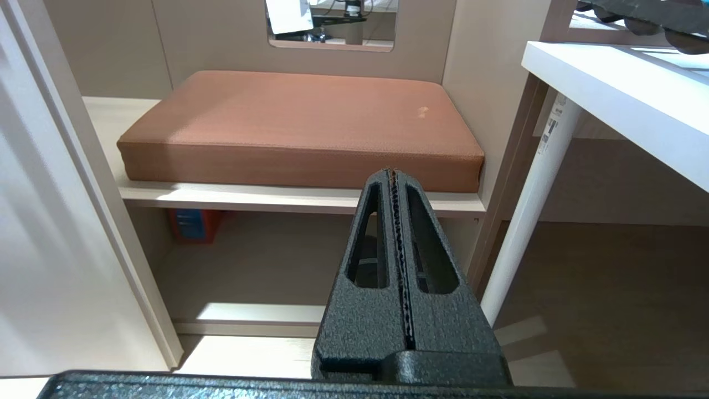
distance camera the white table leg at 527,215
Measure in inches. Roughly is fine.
about 23 in
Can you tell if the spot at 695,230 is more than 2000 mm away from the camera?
nope
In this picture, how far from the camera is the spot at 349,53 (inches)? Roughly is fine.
about 39 in
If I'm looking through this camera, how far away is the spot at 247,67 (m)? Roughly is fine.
about 1.01 m
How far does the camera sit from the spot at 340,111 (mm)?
about 791 mm
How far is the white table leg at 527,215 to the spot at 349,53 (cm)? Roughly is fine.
about 66 cm
